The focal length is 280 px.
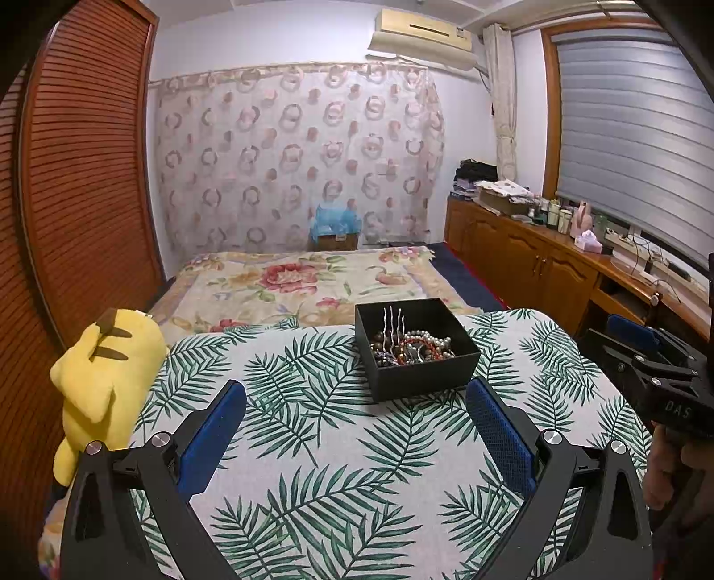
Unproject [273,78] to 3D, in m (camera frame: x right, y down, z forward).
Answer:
(-0.609, -1.650, 1.435)

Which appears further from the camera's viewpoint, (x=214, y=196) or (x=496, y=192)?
(x=214, y=196)

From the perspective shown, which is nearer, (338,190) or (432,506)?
(432,506)

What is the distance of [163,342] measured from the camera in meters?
0.592

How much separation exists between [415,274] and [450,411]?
1.042 m

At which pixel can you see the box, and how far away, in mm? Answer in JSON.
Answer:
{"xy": [417, 350], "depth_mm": 341}

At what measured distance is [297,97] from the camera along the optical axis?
5.127 feet

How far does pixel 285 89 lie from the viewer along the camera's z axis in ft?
4.950

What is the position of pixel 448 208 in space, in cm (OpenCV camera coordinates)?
(80.1, -84.0, 221.9)

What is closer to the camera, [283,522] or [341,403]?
[283,522]

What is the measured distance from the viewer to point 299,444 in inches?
9.80

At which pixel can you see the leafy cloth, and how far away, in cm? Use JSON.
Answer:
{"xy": [321, 428], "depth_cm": 26.8}

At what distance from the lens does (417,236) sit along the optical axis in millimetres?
2256

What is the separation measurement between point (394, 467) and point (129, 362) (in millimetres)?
585

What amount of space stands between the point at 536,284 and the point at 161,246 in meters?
2.689

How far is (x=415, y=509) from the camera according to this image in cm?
18.9

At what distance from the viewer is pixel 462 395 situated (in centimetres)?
30.4

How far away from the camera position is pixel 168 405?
0.268 m

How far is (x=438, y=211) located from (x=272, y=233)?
4.629ft
